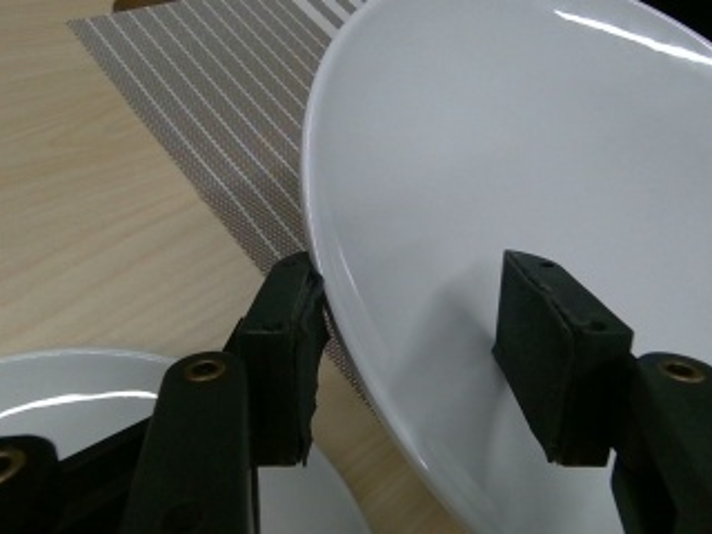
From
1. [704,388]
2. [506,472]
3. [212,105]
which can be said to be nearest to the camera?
[704,388]

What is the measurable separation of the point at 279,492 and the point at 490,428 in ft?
0.37

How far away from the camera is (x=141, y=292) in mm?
213

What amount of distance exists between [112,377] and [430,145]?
5.36 inches

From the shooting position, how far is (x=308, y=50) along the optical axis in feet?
1.09

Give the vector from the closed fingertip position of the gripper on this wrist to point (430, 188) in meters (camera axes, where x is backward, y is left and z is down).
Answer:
(-0.003, -0.004, -0.027)

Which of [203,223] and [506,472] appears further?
[203,223]

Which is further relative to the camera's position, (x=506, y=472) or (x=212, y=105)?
(x=212, y=105)

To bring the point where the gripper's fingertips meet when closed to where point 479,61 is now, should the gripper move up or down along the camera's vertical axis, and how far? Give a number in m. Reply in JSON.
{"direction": "up", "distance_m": 0.072}

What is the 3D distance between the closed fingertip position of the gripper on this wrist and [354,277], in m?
0.02

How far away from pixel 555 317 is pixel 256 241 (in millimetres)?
186

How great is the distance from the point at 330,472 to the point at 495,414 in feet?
0.35

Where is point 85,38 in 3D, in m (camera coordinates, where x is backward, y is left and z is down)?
(-0.290, 0.160, -0.135)

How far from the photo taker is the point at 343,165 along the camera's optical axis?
10.6cm

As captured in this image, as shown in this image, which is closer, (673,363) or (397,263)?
(673,363)

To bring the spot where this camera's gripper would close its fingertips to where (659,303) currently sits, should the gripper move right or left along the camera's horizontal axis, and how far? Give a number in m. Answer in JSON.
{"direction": "right", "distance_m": 0.071}

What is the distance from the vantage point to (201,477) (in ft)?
0.17

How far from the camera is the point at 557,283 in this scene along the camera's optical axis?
81 millimetres

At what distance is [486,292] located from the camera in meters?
0.10

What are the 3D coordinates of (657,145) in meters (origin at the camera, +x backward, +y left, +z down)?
(-0.164, -0.105, -0.042)

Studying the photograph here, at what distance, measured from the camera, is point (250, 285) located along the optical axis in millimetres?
227

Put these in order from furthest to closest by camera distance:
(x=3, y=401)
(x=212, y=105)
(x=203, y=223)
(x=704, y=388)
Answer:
(x=212, y=105) → (x=203, y=223) → (x=3, y=401) → (x=704, y=388)

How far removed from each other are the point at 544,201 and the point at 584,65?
6.7 cm

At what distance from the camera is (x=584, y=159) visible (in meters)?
0.15

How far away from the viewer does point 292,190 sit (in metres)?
0.26

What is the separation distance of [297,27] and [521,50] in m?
0.23

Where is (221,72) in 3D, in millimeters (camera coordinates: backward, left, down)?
(-301, 83, -120)
